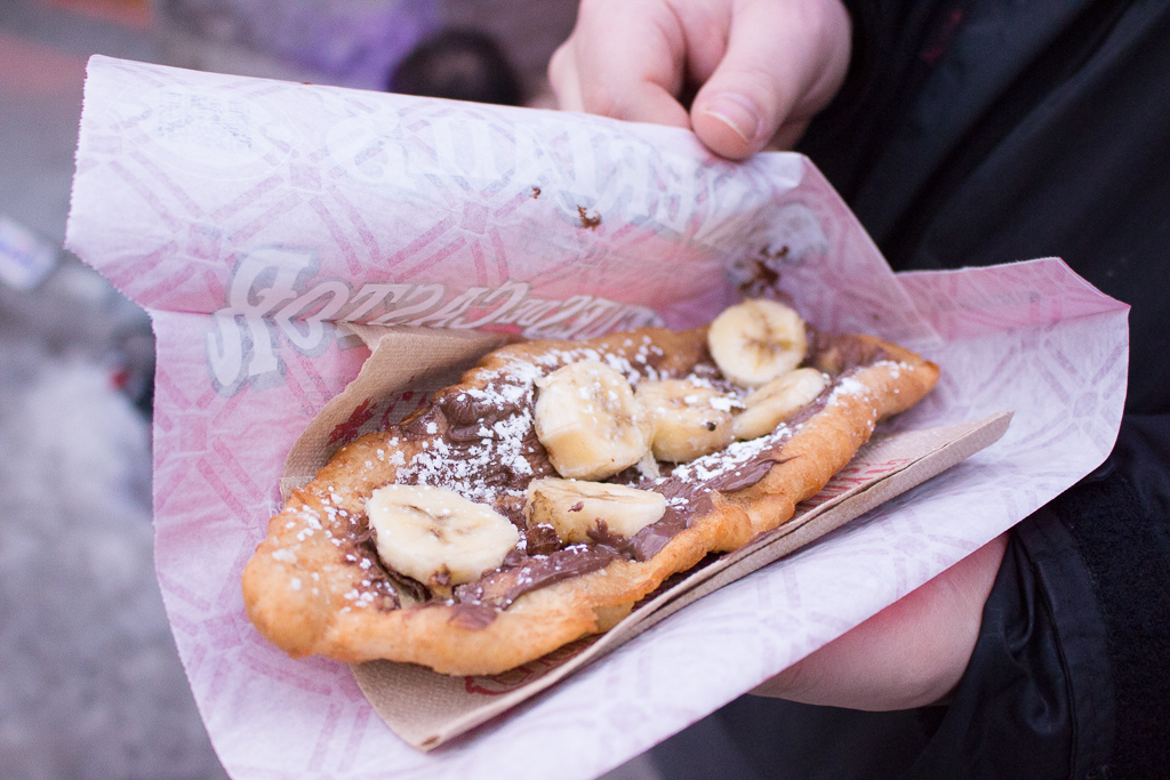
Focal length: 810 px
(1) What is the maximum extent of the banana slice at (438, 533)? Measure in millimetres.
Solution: ~36 millimetres
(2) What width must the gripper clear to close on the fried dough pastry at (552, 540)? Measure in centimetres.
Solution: ~8.0 centimetres
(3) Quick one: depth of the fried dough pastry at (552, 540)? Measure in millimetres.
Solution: ~213 millimetres
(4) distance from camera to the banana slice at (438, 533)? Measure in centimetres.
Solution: ~19.8 centimetres
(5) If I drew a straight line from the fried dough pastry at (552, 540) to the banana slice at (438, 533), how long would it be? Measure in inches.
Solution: ~1.3 inches
